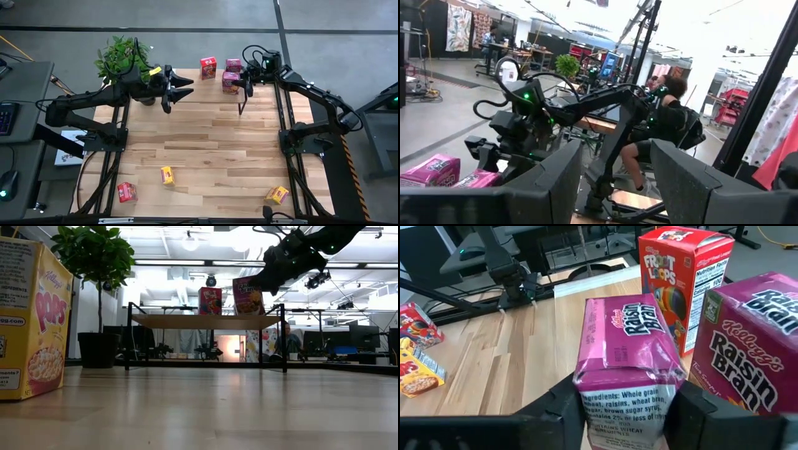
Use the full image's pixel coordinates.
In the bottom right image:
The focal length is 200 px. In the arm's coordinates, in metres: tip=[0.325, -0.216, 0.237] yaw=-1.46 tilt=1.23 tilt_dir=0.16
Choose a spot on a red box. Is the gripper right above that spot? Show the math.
Red box: pixel (680, 276)
Where the gripper would land: (622, 372)
Gap right in the image ≈ 0.057 m
Gap up in the image ≈ 0.097 m
Image right, in the arm's axes = (cos(yaw), sin(yaw)) = (cos(-1.46), sin(-1.46)) = (0.111, -0.994)
Image up, in the arm's axes = (-sin(yaw), cos(yaw)) = (0.994, 0.111)
Move = gap right · image right + gap up · image up = 0.057 · (0.111, -0.994) + 0.097 · (0.994, 0.111) = (0.103, -0.046) m
New position = tip + move = (0.325, -0.216) + (0.103, -0.046) = (0.428, -0.262) m
Length of the move = √(0.103² + (-0.046)²) = 0.113 m
Lined up (within 0.02 m)? 0.113 ≥ 0.02, so no
